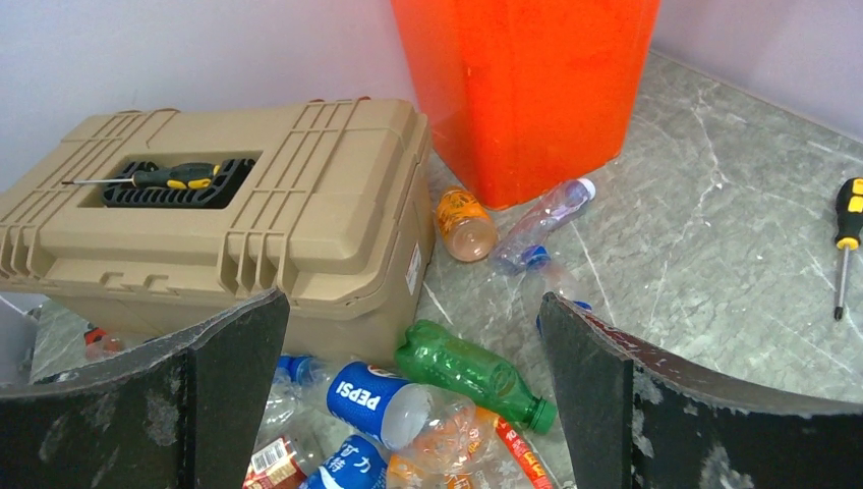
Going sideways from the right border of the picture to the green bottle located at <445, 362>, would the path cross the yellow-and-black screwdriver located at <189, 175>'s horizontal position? no
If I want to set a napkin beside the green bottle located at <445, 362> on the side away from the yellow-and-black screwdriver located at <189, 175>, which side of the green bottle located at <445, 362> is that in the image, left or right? right
